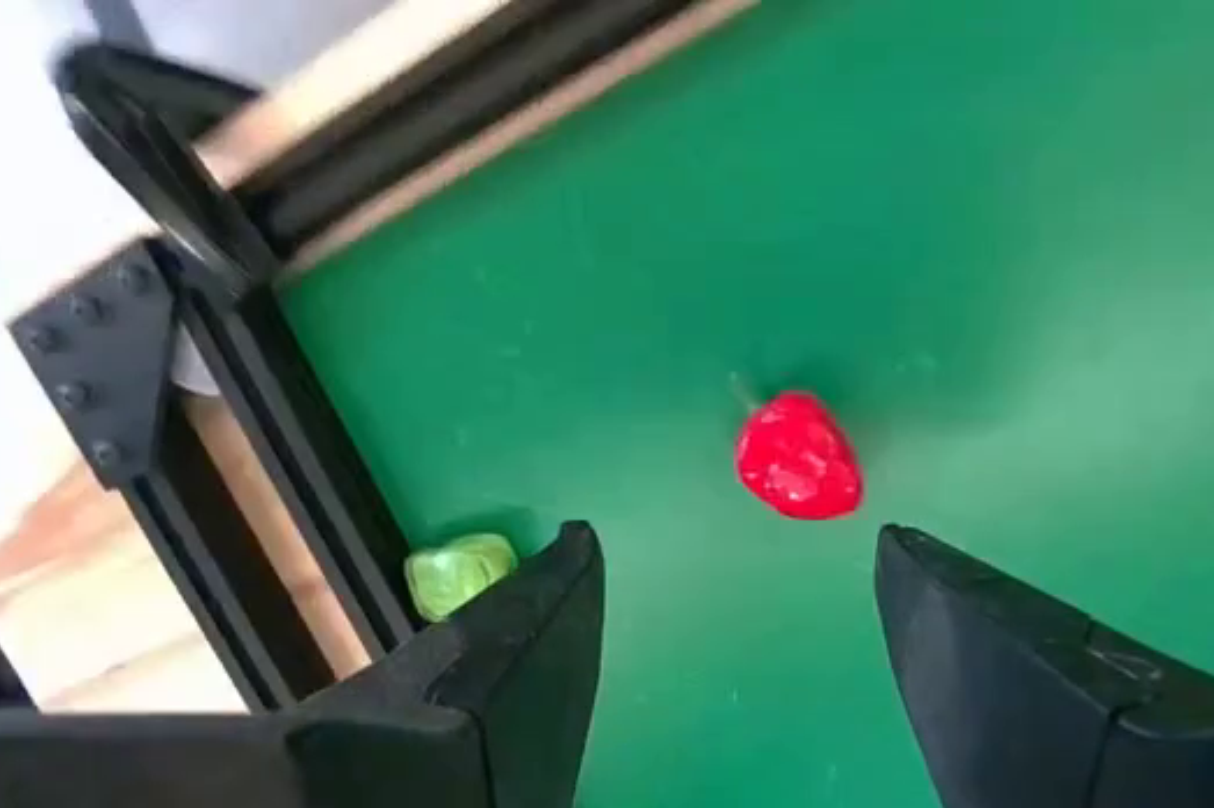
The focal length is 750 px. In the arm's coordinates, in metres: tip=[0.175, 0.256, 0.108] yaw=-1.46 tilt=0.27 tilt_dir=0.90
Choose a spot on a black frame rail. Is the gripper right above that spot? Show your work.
Black frame rail: at (277, 442)
Going straight down, the gripper lands at: (781, 444)
Gap right in the picture: about -0.158 m
Gap up in the picture: about -0.006 m
Picture right, in the arm's axes = (cos(yaw), sin(yaw)) = (cos(-1.46), sin(-1.46)) = (0.111, -0.994)
Picture up, in the arm's axes = (-sin(yaw), cos(yaw)) = (0.994, 0.111)
Move = gap right * picture right + gap up * picture up = -0.158 * (0.111, -0.994) + (-0.006) * (0.994, 0.111) = (-0.024, 0.156) m
Target = tip + move = (0.175, 0.256) + (-0.024, 0.156) = (0.151, 0.412) m
Distance to move = sqrt((-0.024)^2 + 0.156^2) = 0.158 m
Lined up (within 0.02 m)? 0.158 >= 0.02, so no
